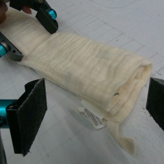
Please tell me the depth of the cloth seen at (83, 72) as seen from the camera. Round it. ~6 inches
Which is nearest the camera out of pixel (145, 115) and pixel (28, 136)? pixel (28, 136)
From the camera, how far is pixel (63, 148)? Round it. ~5 inches
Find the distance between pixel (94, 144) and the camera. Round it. ~5 inches
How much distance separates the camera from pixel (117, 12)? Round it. ~10 inches
